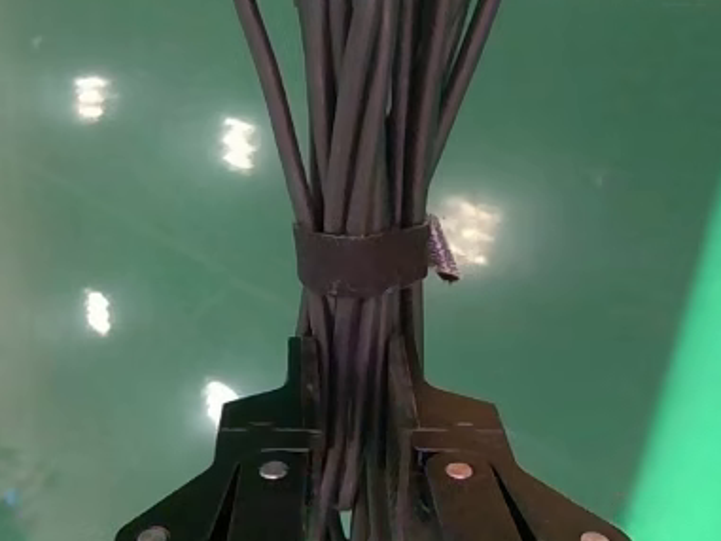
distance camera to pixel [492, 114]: 20.4 in.
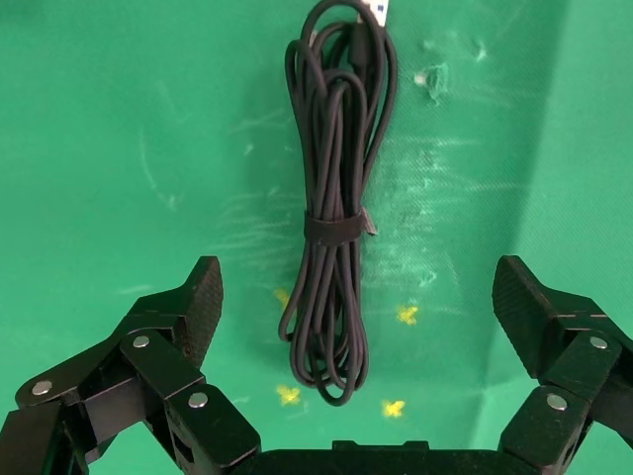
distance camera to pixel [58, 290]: 9.5 in.
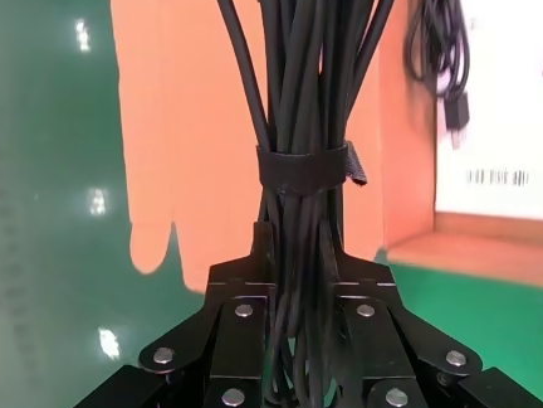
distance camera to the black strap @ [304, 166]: 5.5 in.
